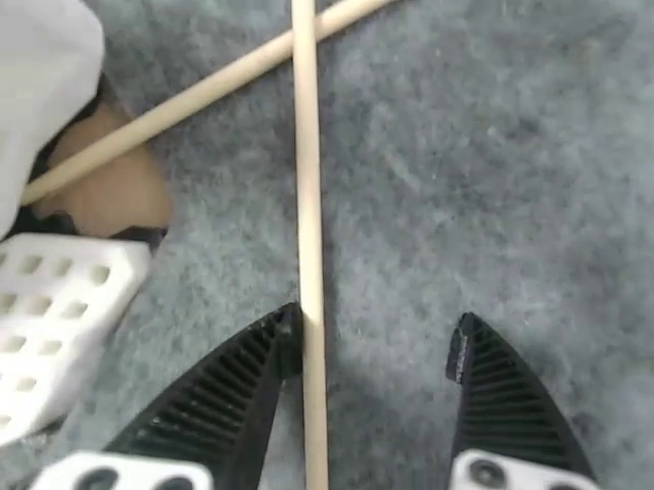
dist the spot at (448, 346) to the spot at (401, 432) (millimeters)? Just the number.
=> 26
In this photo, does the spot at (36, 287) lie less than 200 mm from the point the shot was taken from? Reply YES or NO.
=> YES
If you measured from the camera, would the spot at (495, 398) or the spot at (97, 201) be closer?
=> spot at (495, 398)
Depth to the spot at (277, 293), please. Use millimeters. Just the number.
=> 122
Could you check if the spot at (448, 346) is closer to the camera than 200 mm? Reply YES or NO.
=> YES
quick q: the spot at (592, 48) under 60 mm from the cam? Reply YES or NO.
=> NO
